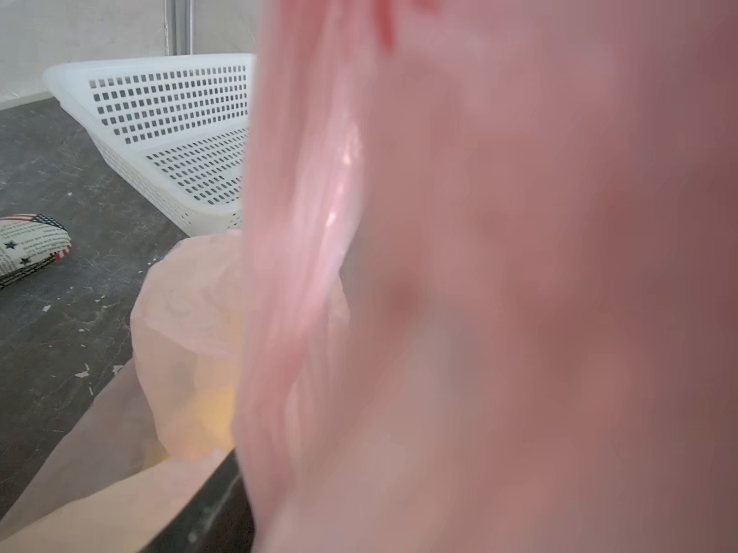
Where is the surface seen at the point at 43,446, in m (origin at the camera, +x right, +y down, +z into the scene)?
(-0.254, 0.124, 0.238)

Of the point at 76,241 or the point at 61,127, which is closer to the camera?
the point at 76,241

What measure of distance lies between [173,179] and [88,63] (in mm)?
146

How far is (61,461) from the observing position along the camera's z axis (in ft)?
0.772

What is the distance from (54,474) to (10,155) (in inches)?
14.45

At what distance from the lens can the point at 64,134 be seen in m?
0.407

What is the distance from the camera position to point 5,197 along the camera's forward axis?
0.327 metres

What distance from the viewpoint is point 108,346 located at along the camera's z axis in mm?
292

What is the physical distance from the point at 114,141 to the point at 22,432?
250 millimetres

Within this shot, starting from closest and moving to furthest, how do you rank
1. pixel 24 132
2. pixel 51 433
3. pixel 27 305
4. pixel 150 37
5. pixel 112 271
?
pixel 51 433 < pixel 27 305 < pixel 112 271 < pixel 24 132 < pixel 150 37

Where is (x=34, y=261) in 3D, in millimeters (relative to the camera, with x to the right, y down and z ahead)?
(-320, -13, 285)

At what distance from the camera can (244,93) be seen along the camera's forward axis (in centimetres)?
54.6

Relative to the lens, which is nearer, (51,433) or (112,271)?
(51,433)

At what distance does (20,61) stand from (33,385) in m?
0.446

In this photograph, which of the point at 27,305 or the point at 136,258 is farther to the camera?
the point at 136,258

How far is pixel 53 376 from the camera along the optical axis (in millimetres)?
262

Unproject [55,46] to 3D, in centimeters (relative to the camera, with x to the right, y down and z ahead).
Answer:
(-46.8, -32.1, 43.2)

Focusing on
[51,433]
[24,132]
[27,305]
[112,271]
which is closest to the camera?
[51,433]

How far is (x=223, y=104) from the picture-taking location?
520 mm

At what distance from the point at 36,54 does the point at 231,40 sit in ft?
1.012

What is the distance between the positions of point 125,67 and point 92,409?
385 mm

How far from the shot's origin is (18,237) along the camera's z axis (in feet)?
0.911

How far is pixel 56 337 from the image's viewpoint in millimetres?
278
